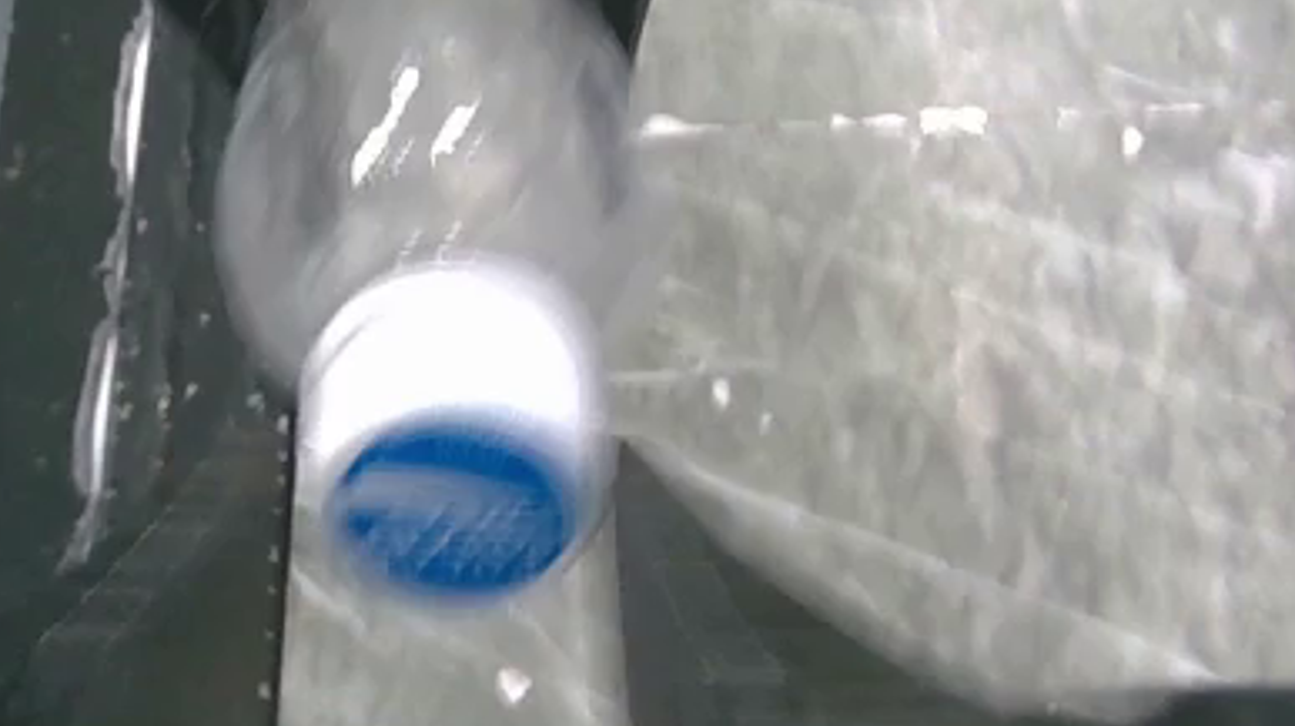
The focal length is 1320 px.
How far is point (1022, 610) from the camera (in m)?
0.36
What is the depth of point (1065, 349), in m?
0.38
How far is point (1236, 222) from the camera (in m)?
0.38
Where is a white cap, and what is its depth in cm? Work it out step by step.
Pixel: (450, 383)
Edges: (439, 264), (466, 595)
Span in the image = √((466 - 439)² + (595 - 264)²) = 332 px
Physical span ≈ 3.4 cm
Depth = focal length · physical span / span in the image = 1320 · 3.4 / 332 = 13.5 cm
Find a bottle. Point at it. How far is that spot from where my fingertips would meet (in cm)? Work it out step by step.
Where the fingertips would meet: pixel (432, 471), depth ≈ 14.9 cm
Bottle: pixel (429, 212), depth ≈ 14.6 cm
Ahead = object depth - fingertip depth = 14.6 - 14.9 = -0.3 cm
Right of the fingertips ≈ 0.0 cm
Down from the fingertips ≈ -2.9 cm
Distance = √(ahead² + right² + down²) = √((-0.3)² + 0.0² + (-2.9)²) = 2.9 cm
